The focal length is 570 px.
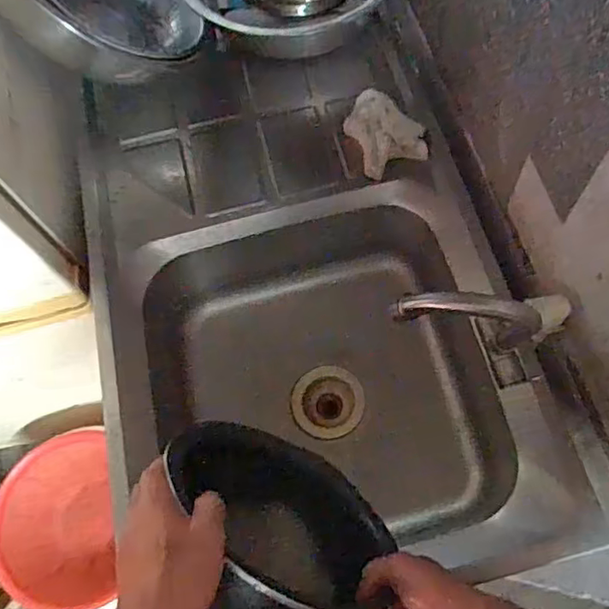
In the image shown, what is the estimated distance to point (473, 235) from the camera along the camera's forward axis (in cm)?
72.4

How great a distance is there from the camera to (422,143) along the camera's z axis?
0.771 m

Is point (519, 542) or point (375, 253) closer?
point (519, 542)

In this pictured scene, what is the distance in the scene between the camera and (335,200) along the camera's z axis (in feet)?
2.554

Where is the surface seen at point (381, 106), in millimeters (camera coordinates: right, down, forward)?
(105, -272, 776)

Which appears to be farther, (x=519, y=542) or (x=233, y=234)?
(x=233, y=234)

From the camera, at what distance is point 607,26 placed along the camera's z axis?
42.9 cm

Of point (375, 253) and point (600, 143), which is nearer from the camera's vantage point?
point (600, 143)

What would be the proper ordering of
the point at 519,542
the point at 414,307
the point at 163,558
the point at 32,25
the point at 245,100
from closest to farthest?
the point at 163,558 < the point at 414,307 < the point at 519,542 < the point at 32,25 < the point at 245,100

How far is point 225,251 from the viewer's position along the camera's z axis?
0.871 m

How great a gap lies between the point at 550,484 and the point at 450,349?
9.75 inches

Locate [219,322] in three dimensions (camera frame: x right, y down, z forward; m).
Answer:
(-0.129, 0.028, 0.873)

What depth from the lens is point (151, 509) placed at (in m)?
0.395

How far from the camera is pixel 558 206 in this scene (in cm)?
57.7

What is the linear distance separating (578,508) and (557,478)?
35mm

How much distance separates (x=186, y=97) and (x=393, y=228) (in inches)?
14.43

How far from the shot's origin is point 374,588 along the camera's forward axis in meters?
0.474

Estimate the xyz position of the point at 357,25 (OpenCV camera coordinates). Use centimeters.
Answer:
(8.2, -42.6, 86.2)

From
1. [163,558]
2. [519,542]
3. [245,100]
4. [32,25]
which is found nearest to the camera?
[163,558]

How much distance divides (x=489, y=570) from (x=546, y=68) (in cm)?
52.0

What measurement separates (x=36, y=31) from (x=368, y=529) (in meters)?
0.738

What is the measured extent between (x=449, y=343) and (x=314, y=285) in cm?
22.3

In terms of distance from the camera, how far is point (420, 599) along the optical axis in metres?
0.448
